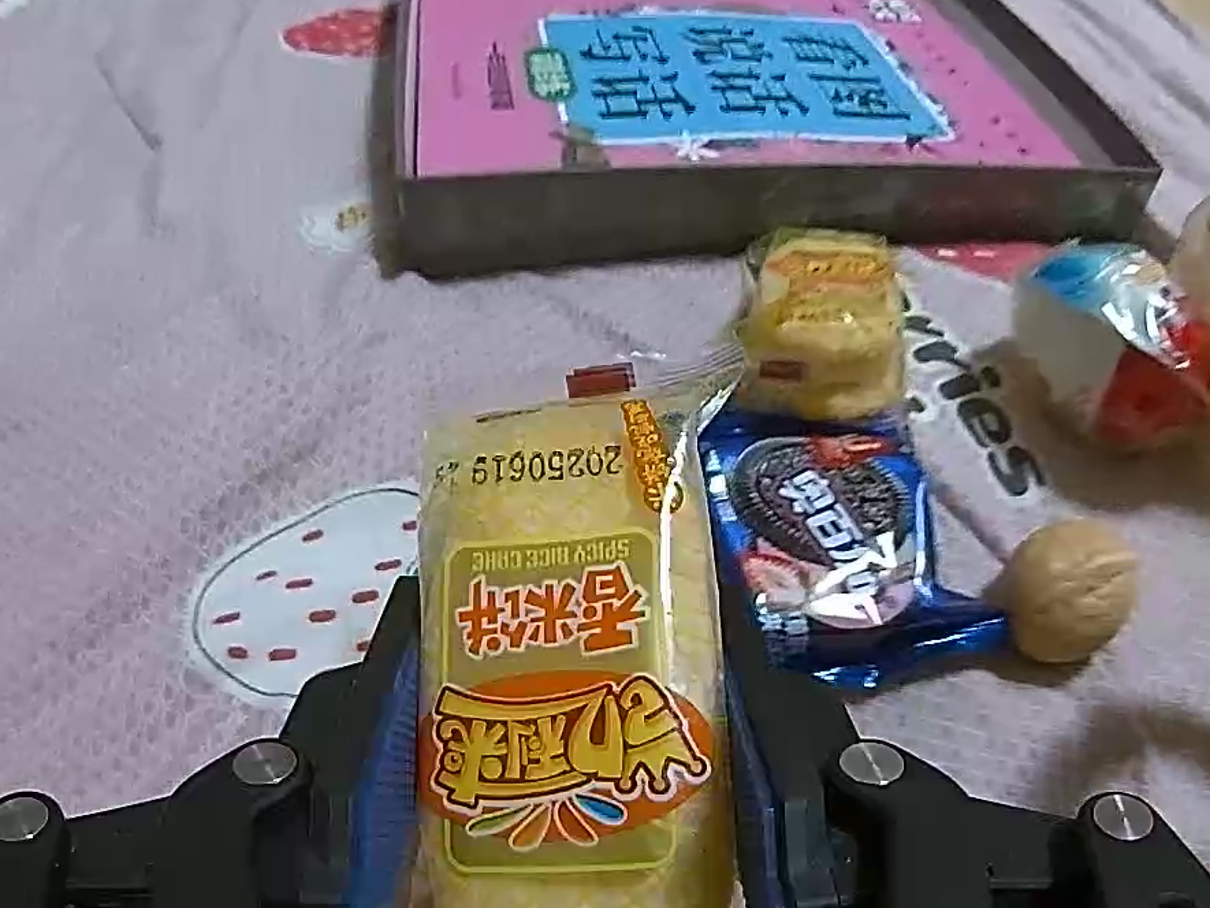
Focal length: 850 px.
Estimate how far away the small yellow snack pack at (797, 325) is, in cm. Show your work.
Physical span: about 4.3 cm
Endpoints: (734, 324), (903, 327)
Span in pixels = sqrt((903 - 734)^2 + (327 - 324)^2) = 169 px
Distance from the camera = focal length * physical span / span in pixels = 850 * 4.3 / 169 = 21.6 cm
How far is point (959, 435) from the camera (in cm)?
22.1
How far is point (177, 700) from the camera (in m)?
0.157
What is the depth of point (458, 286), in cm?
25.8
